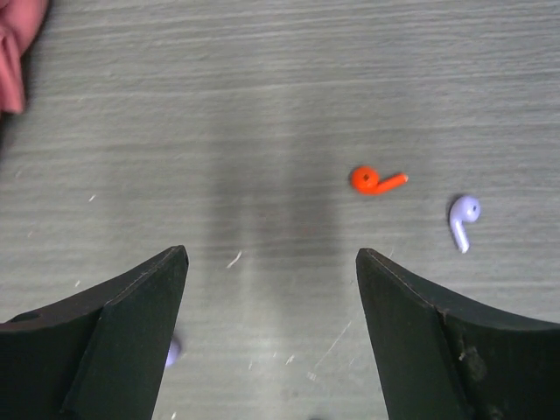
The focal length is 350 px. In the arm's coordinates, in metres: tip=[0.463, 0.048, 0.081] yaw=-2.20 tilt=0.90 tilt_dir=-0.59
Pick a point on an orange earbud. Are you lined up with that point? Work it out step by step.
Orange earbud: at (366, 181)
Going straight down, the gripper lands at: (278, 244)
Gap right in the image ≈ 0.053 m
Gap up in the image ≈ 0.038 m
Image right, in the arm's axes = (cos(yaw), sin(yaw)) = (cos(-2.20), sin(-2.20)) = (-0.589, -0.808)
Image up, in the arm's axes = (-sin(yaw), cos(yaw)) = (0.808, -0.589)
Move = gap right × image right + gap up × image up = 0.053 × (-0.589, -0.808) + 0.038 × (0.808, -0.589) = (-0.001, -0.065) m
Goal = tip + move = (0.463, 0.048) + (-0.001, -0.065) = (0.462, -0.017) m
Length of the move = √((-0.001)² + (-0.065)²) = 0.065 m
Lined up (within 0.02 m)? 0.065 ≥ 0.02, so no
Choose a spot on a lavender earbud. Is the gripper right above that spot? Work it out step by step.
Lavender earbud: at (465, 209)
Going straight down, the gripper lands at: (278, 244)
Gap right in the image ≈ 0.110 m
Gap up in the image ≈ 0.021 m
Image right, in the arm's axes = (cos(yaw), sin(yaw)) = (cos(-2.20), sin(-2.20)) = (-0.589, -0.808)
Image up, in the arm's axes = (-sin(yaw), cos(yaw)) = (0.808, -0.589)
Move = gap right × image right + gap up × image up = 0.110 × (-0.589, -0.808) + 0.021 × (0.808, -0.589) = (-0.048, -0.101) m
Goal = tip + move = (0.463, 0.048) + (-0.048, -0.101) = (0.415, -0.053) m
Length of the move = √((-0.048)² + (-0.101)²) = 0.112 m
Lined up (within 0.02 m)? 0.112 ≥ 0.02, so no
